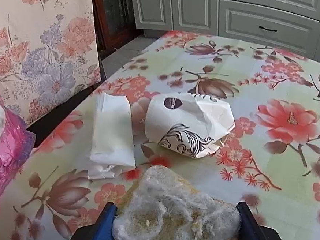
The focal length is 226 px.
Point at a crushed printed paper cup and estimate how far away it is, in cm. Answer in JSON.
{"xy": [185, 126], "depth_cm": 17.8}
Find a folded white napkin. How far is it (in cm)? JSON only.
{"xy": [110, 133], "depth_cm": 20.7}
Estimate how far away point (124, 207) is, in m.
0.112
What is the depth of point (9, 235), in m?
0.168
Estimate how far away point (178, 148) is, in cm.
18.0
